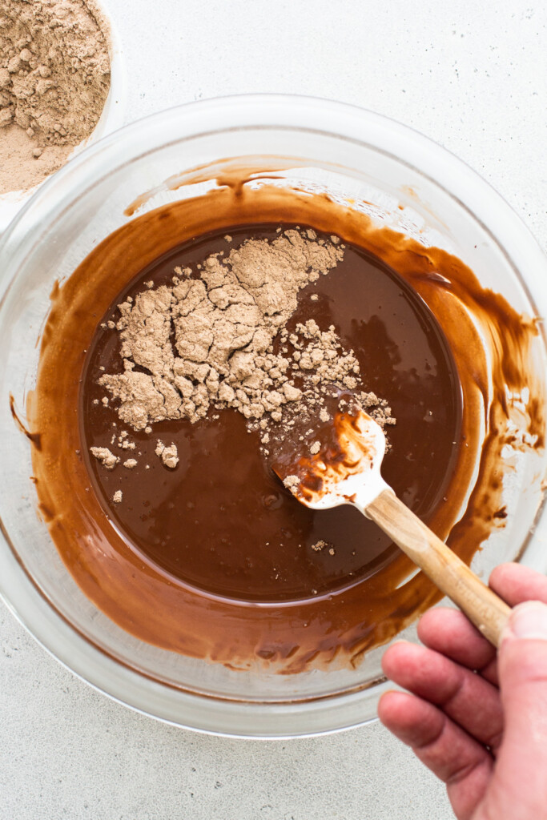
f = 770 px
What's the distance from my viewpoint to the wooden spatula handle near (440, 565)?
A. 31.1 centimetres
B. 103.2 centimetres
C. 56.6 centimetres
A.
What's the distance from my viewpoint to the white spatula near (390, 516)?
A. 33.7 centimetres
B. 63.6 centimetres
A.
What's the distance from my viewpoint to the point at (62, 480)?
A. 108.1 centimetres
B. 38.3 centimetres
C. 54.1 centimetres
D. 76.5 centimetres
B.
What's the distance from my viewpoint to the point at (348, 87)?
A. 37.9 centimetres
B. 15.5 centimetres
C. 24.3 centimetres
A.
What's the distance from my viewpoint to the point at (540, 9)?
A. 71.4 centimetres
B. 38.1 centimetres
B.
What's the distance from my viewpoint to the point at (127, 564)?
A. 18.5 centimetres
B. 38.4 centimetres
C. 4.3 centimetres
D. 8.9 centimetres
B.
